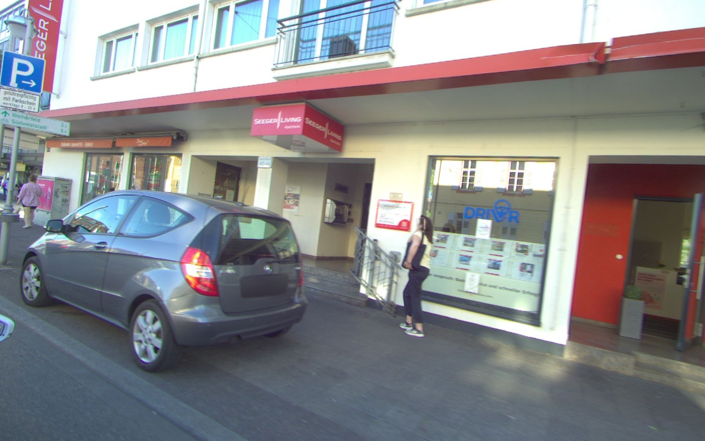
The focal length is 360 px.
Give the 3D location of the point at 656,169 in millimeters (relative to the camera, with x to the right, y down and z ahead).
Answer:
(5216, -1013, 6252)

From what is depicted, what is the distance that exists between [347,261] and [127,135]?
300 inches

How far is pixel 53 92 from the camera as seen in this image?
46.9 feet

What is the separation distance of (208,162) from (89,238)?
6.62 metres

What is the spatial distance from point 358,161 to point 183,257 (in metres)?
4.66

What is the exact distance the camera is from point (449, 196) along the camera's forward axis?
10.0 m

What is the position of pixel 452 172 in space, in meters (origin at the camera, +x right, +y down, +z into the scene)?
(2.70, -1.54, 10.00)

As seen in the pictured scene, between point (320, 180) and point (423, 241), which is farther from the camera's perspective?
point (320, 180)

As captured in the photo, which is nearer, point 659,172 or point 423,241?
point 423,241

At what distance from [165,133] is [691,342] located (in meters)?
11.9

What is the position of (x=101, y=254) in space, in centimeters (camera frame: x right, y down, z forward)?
(-257, 23, 370)

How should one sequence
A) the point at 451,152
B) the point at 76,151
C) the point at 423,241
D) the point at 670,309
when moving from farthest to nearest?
the point at 76,151 → the point at 670,309 → the point at 451,152 → the point at 423,241

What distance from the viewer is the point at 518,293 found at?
5600mm

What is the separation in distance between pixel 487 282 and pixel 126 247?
4.99 meters

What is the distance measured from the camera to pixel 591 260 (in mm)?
6651

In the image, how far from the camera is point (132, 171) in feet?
36.7

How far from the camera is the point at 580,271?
665cm

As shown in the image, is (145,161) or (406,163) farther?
(145,161)

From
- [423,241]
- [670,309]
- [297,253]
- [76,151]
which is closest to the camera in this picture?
[297,253]

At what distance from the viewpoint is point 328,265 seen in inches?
385

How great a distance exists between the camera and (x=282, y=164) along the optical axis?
27.5 ft

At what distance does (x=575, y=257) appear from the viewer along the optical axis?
5.11 metres

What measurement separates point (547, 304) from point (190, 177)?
28.8 feet
